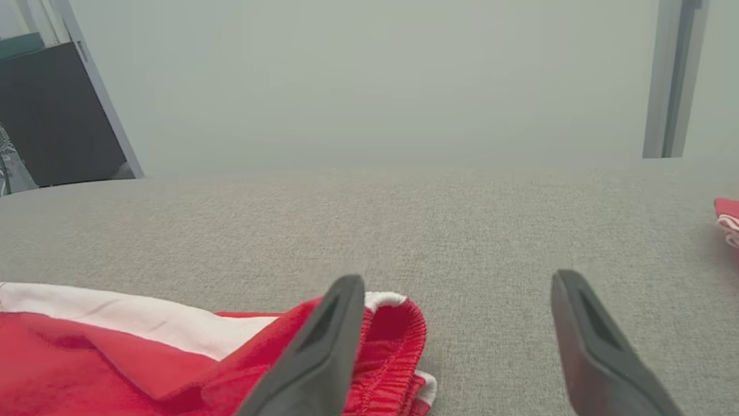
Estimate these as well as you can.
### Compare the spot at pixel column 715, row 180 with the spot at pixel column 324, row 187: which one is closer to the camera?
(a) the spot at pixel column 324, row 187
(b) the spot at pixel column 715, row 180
b

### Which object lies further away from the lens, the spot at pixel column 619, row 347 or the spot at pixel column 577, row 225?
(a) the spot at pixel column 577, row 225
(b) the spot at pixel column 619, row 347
a

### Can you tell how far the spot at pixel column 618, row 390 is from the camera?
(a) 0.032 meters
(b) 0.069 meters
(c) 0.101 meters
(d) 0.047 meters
b

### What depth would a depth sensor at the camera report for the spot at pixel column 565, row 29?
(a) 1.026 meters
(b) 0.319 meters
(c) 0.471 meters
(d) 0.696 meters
d

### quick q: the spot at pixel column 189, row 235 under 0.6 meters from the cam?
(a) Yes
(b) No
a

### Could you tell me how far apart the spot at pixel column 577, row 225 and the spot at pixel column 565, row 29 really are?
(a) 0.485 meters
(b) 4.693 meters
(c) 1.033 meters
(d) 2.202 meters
a

